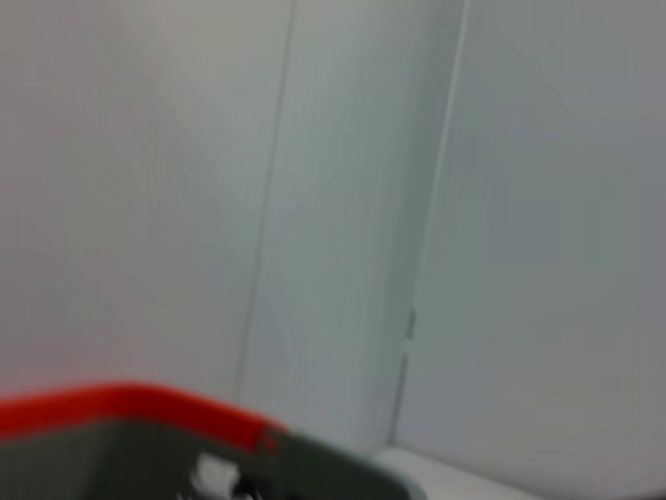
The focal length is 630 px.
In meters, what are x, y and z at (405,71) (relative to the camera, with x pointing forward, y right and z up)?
(0.768, 0.095, 0.221)

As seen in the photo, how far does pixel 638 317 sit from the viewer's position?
0.806 meters

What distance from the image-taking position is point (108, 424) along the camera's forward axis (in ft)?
1.484

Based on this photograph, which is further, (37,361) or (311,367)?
(311,367)

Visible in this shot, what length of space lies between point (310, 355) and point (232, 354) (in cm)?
13.5

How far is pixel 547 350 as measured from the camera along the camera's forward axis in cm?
85.8

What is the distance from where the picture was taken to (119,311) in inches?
18.08

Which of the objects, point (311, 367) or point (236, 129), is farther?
point (311, 367)

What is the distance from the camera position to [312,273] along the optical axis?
2.185 ft

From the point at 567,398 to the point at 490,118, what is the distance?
395 millimetres

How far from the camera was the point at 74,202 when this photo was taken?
412mm

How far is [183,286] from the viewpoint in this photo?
509mm

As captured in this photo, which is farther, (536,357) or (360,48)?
(536,357)

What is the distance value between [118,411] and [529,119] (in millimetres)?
663

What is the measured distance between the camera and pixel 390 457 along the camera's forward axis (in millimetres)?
925

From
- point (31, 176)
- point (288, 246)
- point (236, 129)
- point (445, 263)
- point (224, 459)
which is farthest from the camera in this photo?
point (445, 263)

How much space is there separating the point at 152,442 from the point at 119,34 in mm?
282

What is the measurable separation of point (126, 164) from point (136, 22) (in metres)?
0.094

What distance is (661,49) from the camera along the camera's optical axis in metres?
0.794

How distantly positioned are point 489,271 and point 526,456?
0.257m

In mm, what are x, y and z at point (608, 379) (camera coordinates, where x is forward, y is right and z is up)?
(823, 362, -161)

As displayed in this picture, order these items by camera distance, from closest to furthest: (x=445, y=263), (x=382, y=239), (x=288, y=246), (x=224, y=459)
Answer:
(x=224, y=459)
(x=288, y=246)
(x=382, y=239)
(x=445, y=263)

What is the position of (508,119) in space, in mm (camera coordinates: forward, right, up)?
(884, 252, 187)
